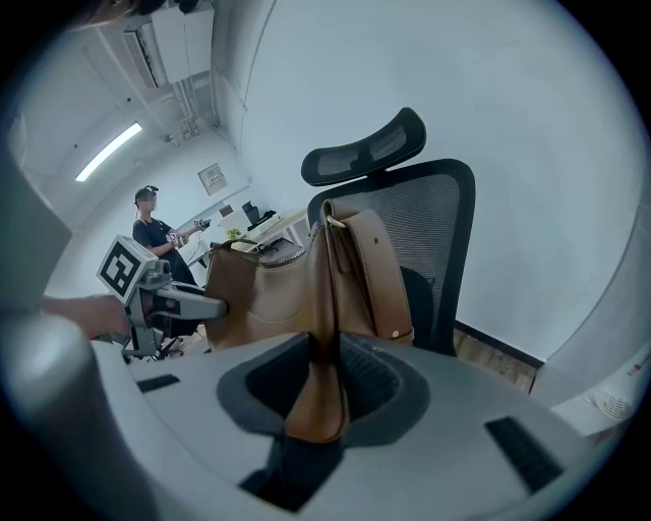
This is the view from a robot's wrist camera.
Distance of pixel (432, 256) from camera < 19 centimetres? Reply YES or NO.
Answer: NO
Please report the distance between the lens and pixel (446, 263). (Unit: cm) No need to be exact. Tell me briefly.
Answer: 32 centimetres, roughly.
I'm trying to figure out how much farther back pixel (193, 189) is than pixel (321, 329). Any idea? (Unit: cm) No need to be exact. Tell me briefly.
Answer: Roughly 231 centimetres farther from the camera.
